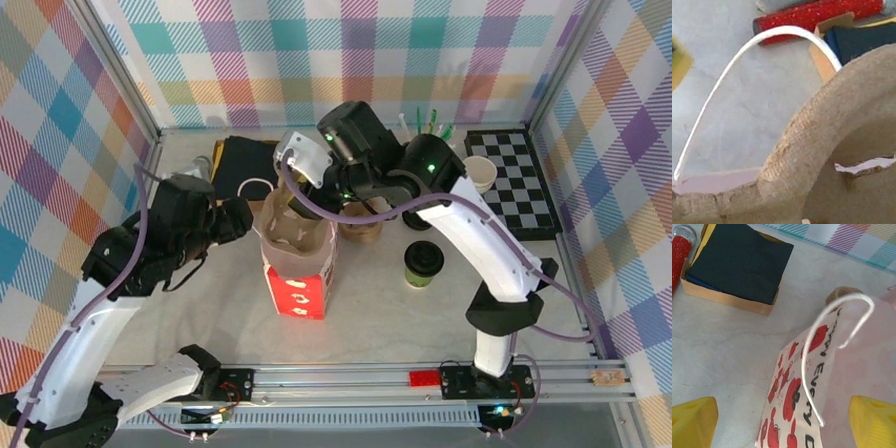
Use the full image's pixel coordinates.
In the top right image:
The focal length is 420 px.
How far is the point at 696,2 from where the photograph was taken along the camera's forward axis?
2.072 ft

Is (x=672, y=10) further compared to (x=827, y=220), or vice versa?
(x=672, y=10)

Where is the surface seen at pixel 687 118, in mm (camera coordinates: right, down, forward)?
(-126, 9, 539)

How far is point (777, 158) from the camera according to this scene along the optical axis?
7.3cm

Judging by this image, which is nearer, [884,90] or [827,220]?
[884,90]

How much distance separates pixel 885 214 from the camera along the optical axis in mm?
121

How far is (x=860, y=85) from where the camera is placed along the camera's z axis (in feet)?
0.25

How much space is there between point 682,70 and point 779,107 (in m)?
0.42

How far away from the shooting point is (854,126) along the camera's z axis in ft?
0.27

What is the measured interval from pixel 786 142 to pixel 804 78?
0.52 meters

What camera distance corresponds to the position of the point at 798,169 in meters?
0.07

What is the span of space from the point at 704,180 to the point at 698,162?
2.6cm

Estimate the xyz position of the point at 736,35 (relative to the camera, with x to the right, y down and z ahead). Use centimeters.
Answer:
(-6.9, -11.0, 61.2)

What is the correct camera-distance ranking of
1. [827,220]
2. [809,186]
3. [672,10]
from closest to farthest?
1. [809,186]
2. [827,220]
3. [672,10]

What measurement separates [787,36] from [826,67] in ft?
0.25

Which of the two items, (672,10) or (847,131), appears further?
(672,10)

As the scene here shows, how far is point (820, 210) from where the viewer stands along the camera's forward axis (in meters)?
0.11

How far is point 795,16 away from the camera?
0.59 metres

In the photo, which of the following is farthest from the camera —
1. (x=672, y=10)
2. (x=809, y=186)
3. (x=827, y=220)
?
(x=672, y=10)

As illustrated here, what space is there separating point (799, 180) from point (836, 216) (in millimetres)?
48

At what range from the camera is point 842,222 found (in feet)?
0.38

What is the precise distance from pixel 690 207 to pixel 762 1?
0.57 metres

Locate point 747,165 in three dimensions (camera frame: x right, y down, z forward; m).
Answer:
(-0.046, 0.068, 0.521)
